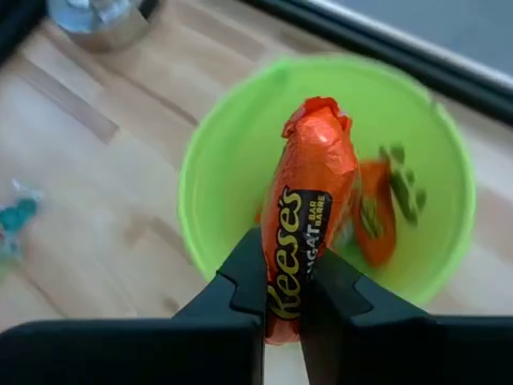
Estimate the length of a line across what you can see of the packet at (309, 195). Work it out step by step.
Physical span ≈ 6.3 cm
Edges: (273, 343), (334, 98)
Apparent span = √((334 - 273)² + (343 - 98)²) = 252 px
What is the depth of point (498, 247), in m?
0.250
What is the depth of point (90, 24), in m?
0.367
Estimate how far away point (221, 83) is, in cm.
34.5
